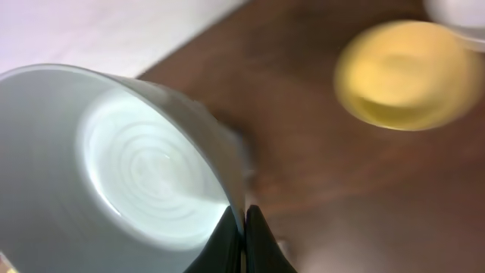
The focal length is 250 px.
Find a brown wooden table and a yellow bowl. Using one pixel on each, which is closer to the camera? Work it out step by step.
Brown wooden table: pixel (304, 152), depth ≈ 34.1 cm
Yellow bowl: pixel (401, 72), depth ≈ 29.6 cm
Compare the depths: 29.6 < 34.1
Closer: yellow bowl
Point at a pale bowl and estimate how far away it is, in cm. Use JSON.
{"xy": [129, 174], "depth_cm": 14.0}
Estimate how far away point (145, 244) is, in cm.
14.1
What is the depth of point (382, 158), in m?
0.297
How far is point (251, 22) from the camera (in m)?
0.404
